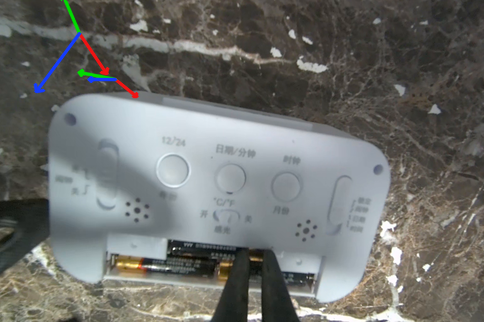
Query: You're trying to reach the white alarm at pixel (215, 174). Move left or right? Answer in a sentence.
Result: For the white alarm at pixel (215, 174), it's left.
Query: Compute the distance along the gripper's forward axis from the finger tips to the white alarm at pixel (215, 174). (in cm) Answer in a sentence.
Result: That'd be 0.5 centimetres.
